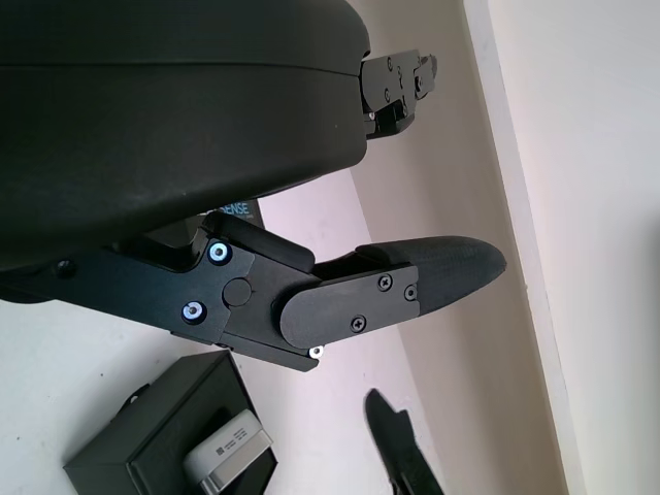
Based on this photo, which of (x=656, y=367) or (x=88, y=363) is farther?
(x=656, y=367)

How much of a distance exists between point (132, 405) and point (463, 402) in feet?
1.89

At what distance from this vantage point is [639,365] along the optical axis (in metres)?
0.54

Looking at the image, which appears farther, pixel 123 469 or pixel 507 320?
pixel 507 320

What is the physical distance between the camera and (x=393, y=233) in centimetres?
54.4

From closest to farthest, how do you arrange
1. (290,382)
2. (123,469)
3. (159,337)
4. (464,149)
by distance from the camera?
(123,469), (159,337), (290,382), (464,149)

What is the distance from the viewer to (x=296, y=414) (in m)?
0.34

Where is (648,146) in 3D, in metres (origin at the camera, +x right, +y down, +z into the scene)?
(0.349, -0.106, 0.439)

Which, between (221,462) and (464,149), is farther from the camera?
(464,149)

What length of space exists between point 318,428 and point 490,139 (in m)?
0.36

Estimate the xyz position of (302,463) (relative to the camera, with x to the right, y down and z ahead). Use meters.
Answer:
(-0.022, 0.185, 0.338)

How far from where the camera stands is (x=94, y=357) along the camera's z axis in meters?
0.17

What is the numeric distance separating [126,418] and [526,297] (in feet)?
1.62

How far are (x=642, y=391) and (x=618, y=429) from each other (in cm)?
7.6

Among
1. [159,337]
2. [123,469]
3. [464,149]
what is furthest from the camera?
[464,149]

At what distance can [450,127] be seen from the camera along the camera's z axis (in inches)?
18.48

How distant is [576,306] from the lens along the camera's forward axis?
53.0 centimetres

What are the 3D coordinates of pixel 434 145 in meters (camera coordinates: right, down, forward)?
(0.126, -0.117, 0.483)

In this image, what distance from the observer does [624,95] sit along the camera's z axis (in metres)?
0.43

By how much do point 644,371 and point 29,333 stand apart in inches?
26.75

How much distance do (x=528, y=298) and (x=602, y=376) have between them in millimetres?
177

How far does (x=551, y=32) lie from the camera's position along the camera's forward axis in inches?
16.57

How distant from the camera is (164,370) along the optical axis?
7.88 inches
